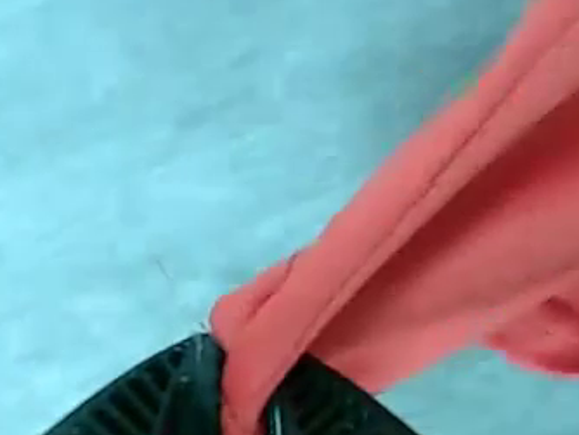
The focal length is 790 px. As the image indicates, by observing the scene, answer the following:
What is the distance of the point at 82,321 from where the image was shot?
0.208m

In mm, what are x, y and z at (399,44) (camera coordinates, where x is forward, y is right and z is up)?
(186, 26, 41)

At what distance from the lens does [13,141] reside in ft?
0.644

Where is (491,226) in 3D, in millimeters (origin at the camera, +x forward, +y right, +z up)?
(149, 38, -2)

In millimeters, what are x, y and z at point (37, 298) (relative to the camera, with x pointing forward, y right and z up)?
(207, -67, -22)

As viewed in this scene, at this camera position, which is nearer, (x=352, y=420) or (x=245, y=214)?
(x=352, y=420)

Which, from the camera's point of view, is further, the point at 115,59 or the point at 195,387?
the point at 115,59

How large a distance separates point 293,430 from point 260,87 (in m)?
0.102

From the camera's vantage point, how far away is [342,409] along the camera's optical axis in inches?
4.34

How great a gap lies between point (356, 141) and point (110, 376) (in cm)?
9.2

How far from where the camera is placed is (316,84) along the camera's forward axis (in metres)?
0.189

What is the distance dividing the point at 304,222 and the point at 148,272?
43 mm

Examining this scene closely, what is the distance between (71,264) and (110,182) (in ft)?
0.081

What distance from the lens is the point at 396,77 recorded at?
18.8 cm

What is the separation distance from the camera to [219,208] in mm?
198

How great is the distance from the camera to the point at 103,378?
0.212 meters

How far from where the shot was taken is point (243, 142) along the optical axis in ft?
0.635

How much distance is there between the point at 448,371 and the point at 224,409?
99 mm

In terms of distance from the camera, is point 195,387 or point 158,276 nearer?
point 195,387

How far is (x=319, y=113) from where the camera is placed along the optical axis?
7.52 inches

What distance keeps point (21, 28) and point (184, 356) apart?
0.105 meters
